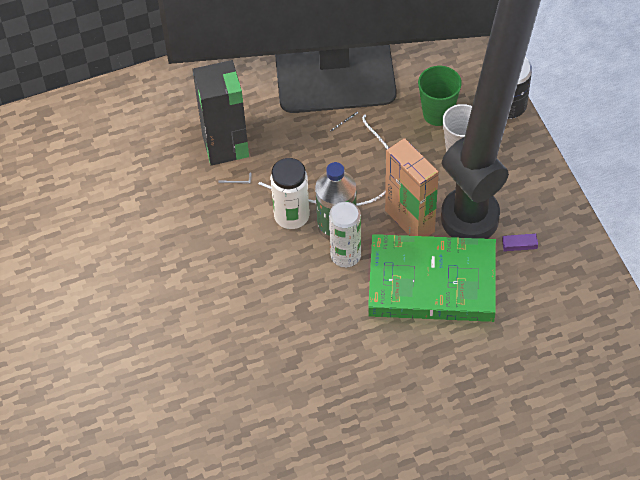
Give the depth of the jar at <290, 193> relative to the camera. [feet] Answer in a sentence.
The jar at <290, 193> is at a depth of 8.6 feet.

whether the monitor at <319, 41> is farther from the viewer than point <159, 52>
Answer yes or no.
no

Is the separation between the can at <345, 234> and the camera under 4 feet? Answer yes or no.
no

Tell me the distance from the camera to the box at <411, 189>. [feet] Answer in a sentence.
The scene depth at the box at <411, 189> is 8.5 feet.

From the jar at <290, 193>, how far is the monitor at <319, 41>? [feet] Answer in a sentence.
As the crow flies, the jar at <290, 193> to the monitor at <319, 41> is 1.1 feet.

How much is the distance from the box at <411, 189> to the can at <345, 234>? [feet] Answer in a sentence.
The straight-line distance between the box at <411, 189> and the can at <345, 234> is 0.4 feet.

